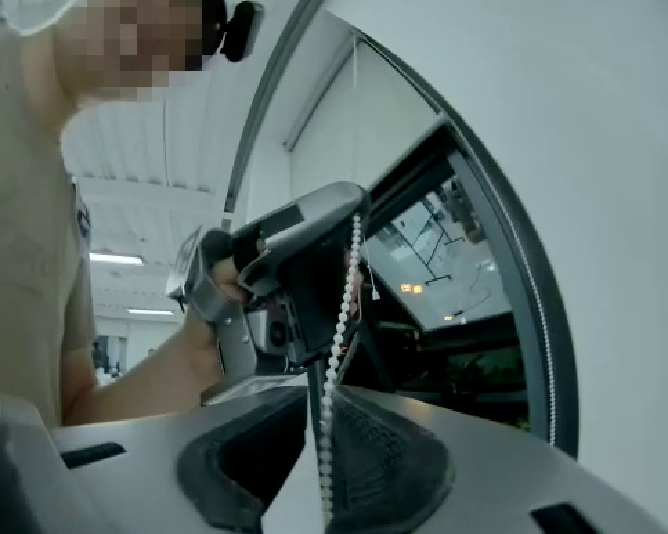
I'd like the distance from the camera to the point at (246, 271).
15.2 cm
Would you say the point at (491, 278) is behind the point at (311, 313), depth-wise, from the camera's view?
Yep
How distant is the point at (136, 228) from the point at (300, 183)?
244.7 cm
